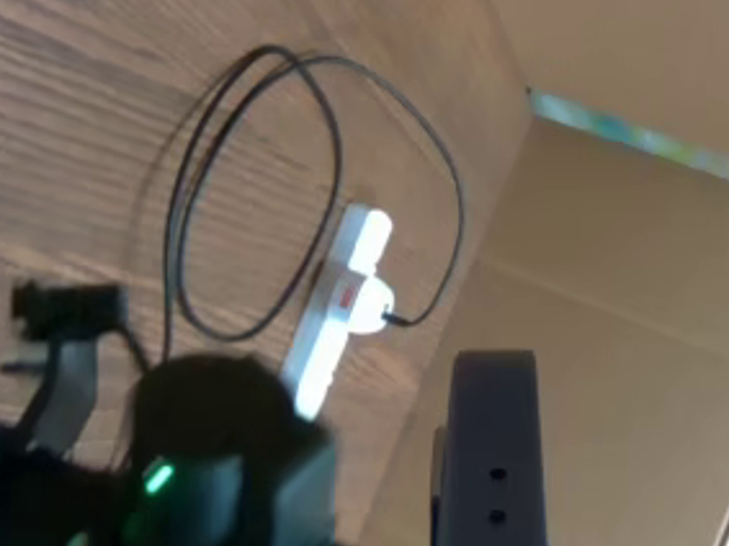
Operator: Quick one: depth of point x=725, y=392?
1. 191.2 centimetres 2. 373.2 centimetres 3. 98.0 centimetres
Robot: 3. 98.0 centimetres
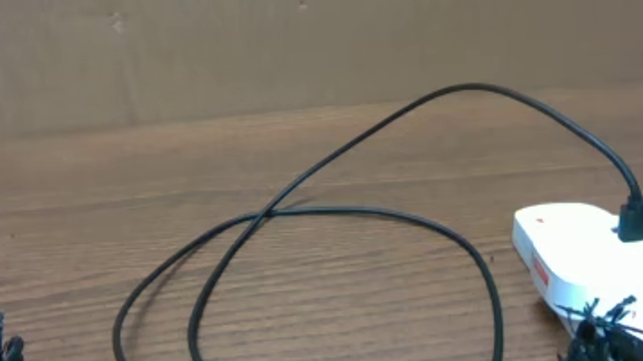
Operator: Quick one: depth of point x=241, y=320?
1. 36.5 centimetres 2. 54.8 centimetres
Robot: 1. 36.5 centimetres
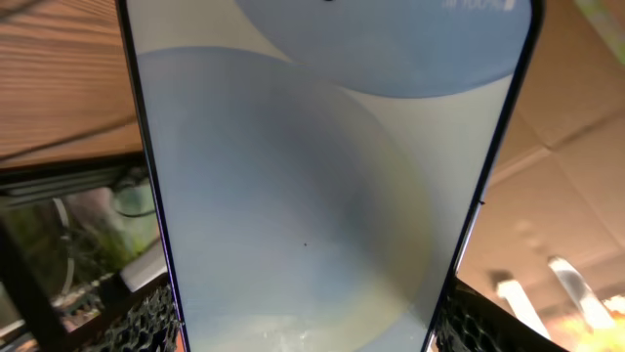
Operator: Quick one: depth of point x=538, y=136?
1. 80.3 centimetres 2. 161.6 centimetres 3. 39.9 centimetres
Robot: 1. 80.3 centimetres
